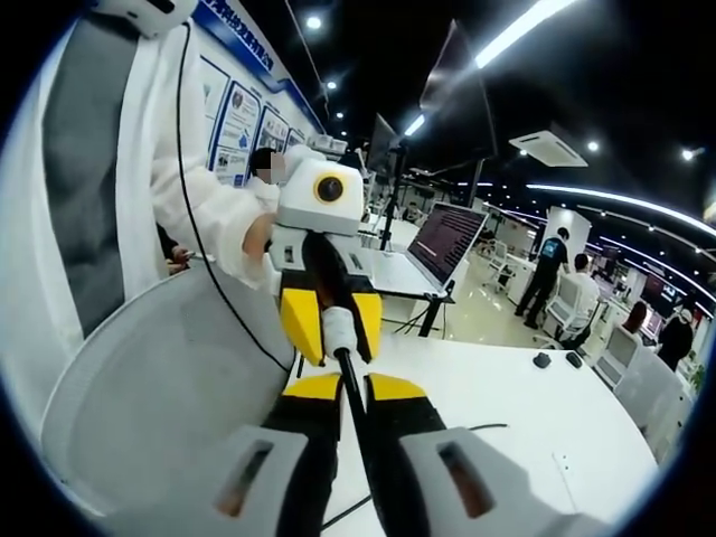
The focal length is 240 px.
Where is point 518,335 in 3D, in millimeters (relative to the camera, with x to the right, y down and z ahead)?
(2007, 813, 2365)

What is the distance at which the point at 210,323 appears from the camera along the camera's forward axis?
0.880ft

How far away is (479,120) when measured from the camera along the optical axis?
379mm

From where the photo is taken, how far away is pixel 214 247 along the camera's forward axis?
25.9 cm

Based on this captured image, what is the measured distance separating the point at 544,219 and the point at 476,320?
430.6cm

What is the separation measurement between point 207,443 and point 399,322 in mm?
1905

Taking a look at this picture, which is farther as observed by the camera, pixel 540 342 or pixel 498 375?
pixel 540 342

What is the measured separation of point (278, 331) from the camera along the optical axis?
423 mm

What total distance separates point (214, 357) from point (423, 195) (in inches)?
195.53

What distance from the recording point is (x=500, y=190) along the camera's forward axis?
15.244ft

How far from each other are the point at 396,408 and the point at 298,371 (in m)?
0.404

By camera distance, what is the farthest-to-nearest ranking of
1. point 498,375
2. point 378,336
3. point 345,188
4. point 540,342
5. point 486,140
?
point 540,342, point 498,375, point 486,140, point 345,188, point 378,336

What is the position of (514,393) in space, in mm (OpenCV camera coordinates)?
(407, 321, 451)

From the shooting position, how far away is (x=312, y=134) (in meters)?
3.927

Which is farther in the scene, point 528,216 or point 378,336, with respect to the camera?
point 528,216

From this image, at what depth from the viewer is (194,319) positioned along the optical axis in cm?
24.0

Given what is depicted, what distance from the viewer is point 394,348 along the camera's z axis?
57.5cm

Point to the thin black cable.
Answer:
(355,418)
